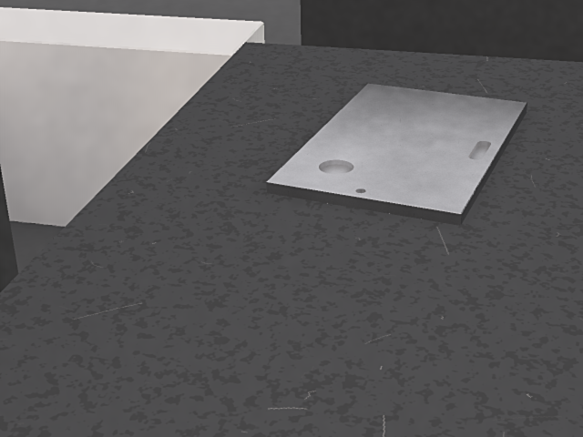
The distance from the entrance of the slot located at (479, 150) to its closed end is 4 mm.
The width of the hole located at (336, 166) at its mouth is 25 mm.
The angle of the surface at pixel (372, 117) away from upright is 90 degrees.
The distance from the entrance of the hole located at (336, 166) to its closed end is 4 mm.
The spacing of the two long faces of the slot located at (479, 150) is 10 mm.
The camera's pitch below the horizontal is 27 degrees.
